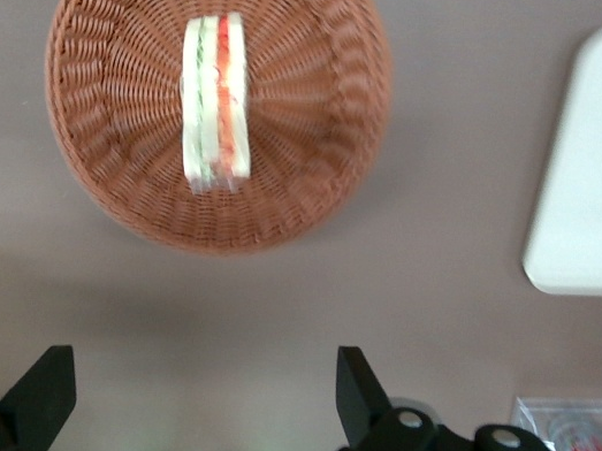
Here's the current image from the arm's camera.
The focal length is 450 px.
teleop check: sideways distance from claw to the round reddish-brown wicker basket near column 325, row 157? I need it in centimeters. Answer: 9.3 centimeters to the right.
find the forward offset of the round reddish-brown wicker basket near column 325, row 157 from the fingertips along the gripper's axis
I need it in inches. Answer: It's 10.9 inches.
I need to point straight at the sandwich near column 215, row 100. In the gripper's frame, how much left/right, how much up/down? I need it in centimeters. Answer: The gripper should go 0.7 centimeters to the left and 10.5 centimeters up.
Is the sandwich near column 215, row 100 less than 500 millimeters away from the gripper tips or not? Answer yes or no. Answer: yes
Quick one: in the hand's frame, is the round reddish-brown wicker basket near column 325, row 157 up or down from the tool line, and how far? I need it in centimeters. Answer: It's 5.8 centimeters up.
